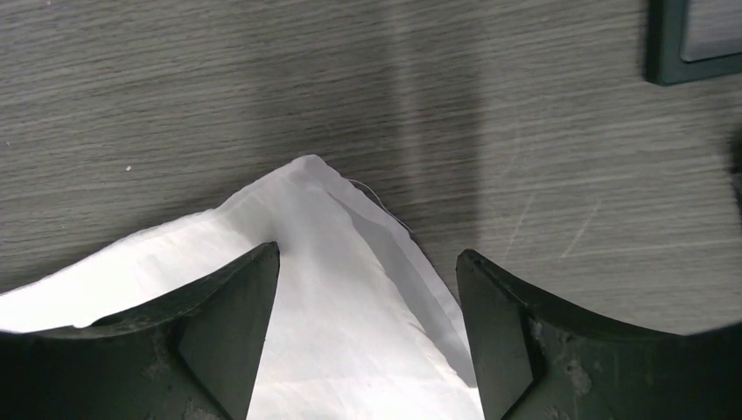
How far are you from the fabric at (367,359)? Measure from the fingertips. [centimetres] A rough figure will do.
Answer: 6 centimetres.
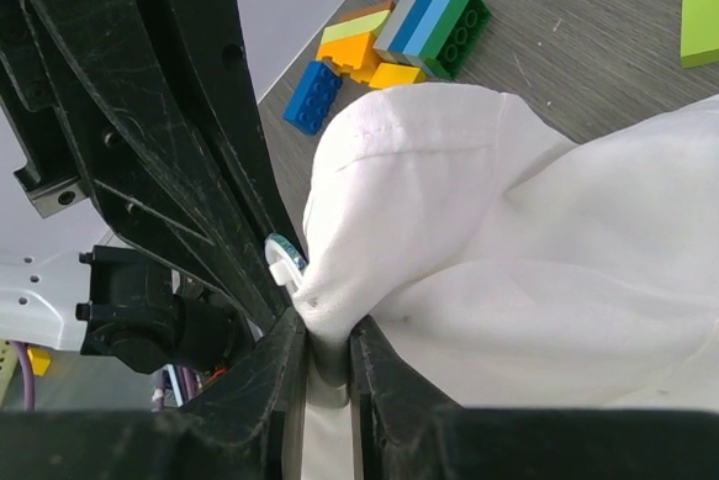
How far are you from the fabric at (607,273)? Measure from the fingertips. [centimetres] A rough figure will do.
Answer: 16 centimetres.
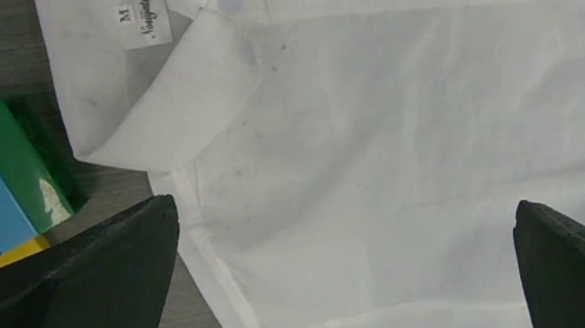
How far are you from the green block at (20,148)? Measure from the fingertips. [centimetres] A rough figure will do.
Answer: 20 centimetres.
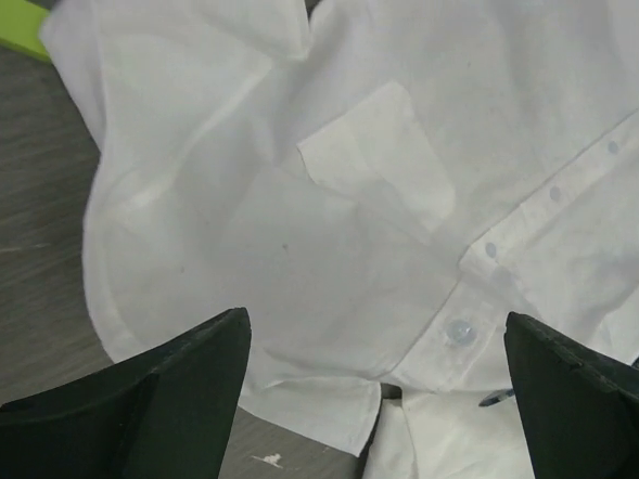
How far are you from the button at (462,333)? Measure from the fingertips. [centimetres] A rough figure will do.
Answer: 11 centimetres.
